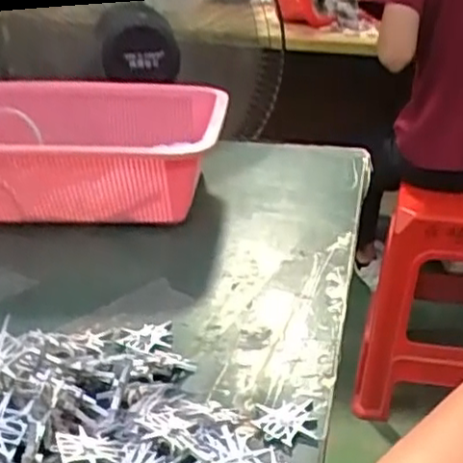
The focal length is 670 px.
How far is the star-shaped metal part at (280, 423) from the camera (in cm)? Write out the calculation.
Opposite edges: (250, 420), (316, 420)
Real size ≈ 3.8 cm
Apparent size = 316 - 250 = 66 px
Depth = focal length · real size / apparent size = 670 · 3.8 / 66 = 38.6 cm
